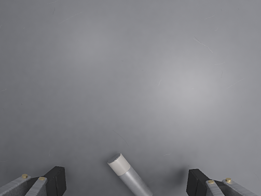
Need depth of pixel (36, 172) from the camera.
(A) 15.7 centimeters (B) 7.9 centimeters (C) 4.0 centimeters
(A) 15.7 centimeters
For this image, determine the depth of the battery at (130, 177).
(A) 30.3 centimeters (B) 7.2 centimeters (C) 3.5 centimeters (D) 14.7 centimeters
(D) 14.7 centimeters
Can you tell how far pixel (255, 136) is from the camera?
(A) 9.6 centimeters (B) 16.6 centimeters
(B) 16.6 centimeters
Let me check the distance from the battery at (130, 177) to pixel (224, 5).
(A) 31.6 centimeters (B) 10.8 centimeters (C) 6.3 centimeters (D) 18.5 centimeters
(D) 18.5 centimeters
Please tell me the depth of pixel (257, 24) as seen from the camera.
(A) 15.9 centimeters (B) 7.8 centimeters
(A) 15.9 centimeters
